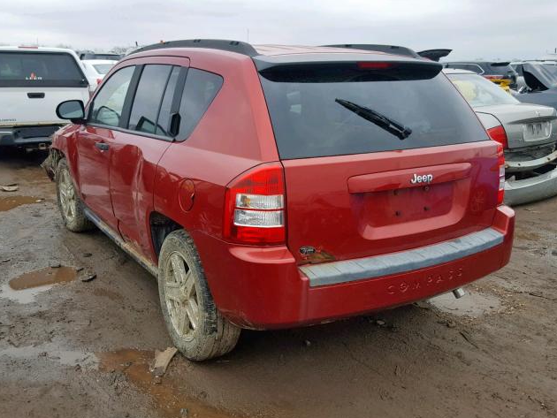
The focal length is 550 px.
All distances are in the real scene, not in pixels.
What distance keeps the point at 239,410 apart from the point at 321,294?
79 centimetres

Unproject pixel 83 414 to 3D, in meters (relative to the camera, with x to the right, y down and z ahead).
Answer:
(-0.98, 1.04, 2.77)

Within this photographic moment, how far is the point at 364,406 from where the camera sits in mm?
2835

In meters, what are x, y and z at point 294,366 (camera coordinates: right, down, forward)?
(0.10, 0.92, 3.23)

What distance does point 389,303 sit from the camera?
2.76m

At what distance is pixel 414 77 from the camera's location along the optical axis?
3230mm

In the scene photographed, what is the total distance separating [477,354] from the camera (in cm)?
333

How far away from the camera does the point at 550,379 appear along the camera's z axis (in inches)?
120

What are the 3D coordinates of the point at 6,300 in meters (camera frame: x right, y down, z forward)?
(-2.05, 0.69, 4.15)

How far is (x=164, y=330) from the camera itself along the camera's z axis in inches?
143

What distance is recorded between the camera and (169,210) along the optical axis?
122 inches

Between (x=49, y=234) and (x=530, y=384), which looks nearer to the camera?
(x=530, y=384)

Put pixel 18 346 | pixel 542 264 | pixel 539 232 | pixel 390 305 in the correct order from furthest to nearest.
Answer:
pixel 539 232 → pixel 542 264 → pixel 18 346 → pixel 390 305

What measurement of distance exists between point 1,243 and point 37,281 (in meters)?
1.23

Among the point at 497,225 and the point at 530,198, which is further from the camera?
the point at 530,198

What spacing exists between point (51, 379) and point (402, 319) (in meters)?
2.25

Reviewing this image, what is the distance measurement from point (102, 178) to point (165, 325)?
1.34 metres

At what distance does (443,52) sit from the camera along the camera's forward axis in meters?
4.94

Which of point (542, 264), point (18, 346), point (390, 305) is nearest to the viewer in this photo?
point (390, 305)

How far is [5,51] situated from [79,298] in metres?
6.12

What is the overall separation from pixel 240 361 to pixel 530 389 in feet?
5.28

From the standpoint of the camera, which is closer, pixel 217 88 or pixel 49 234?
pixel 217 88

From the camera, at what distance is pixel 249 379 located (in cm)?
309
